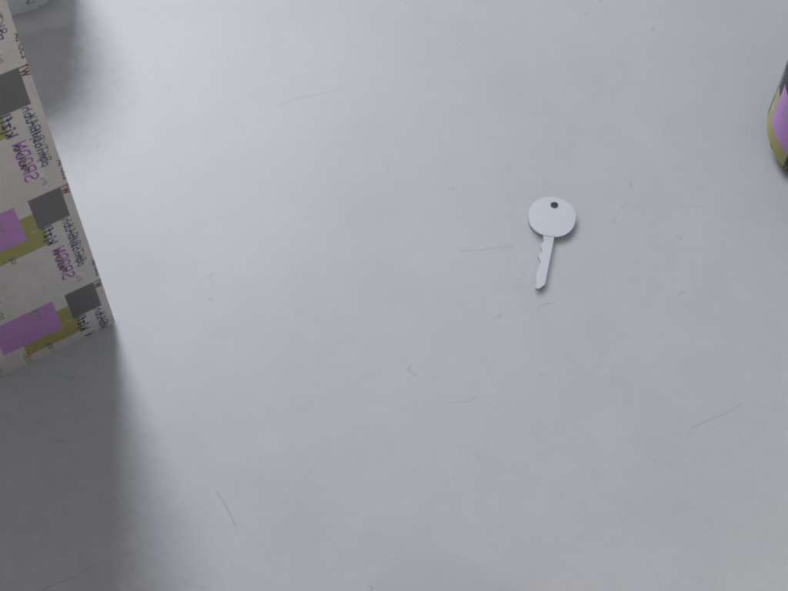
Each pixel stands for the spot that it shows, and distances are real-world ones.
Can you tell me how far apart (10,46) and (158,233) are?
21.5cm

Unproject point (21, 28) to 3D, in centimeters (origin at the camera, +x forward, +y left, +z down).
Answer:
(78.6, 20.4, -14.6)

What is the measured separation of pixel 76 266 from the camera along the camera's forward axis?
0.638 meters

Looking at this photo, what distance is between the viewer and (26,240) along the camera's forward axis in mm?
605

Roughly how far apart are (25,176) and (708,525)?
0.331 metres

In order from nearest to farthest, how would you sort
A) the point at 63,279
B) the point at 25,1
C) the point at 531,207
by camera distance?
the point at 63,279
the point at 531,207
the point at 25,1

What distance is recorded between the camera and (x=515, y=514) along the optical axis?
645 millimetres

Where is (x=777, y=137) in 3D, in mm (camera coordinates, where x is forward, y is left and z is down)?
(728, -194, -80)

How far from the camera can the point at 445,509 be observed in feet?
2.119

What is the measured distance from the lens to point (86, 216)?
2.371 feet

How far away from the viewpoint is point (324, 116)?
0.754 meters

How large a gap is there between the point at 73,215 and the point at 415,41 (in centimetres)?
24.8

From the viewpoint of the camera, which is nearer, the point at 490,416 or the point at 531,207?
the point at 490,416

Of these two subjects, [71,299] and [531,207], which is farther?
[531,207]

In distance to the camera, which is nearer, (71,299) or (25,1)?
(71,299)

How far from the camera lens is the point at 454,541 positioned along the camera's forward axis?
0.638 metres

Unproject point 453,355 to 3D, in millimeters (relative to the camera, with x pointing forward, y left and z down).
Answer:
(685, -28, 29)

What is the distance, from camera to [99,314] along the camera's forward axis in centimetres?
67.9

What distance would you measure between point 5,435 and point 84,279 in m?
0.083

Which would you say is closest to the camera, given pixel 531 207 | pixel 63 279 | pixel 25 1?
pixel 63 279

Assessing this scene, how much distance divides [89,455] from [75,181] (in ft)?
0.502

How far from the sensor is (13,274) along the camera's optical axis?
61.8 cm

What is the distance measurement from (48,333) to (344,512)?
6.34 inches
